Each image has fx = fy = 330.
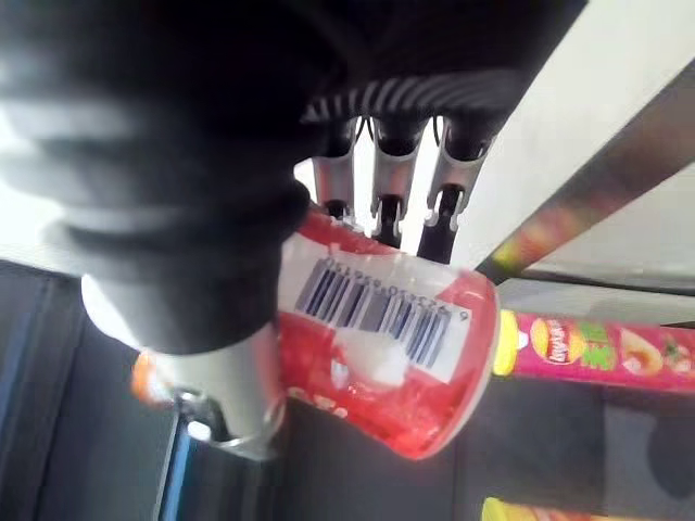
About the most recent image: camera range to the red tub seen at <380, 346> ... 3.5 inches
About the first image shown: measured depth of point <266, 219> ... 2.3 inches
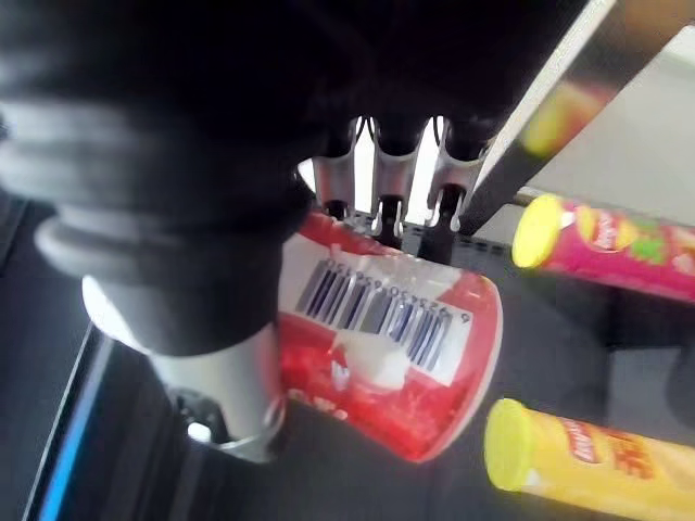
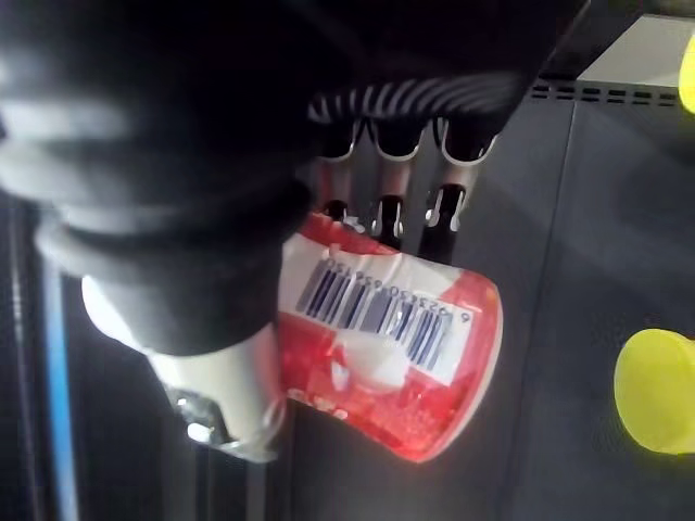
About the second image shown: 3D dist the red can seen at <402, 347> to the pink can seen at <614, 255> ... 11.6 inches
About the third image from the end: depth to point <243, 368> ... 2.8 inches
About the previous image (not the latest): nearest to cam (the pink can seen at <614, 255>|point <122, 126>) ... point <122, 126>
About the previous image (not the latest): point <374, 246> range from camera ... 4.2 inches
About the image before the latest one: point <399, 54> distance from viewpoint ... 2.3 inches
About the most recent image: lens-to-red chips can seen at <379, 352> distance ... 3.5 inches
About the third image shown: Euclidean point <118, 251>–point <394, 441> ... 3.2 inches
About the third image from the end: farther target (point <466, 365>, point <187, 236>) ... point <466, 365>
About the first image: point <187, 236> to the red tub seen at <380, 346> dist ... 2.3 inches
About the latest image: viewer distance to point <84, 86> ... 1.5 inches
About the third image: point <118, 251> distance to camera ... 2.0 inches
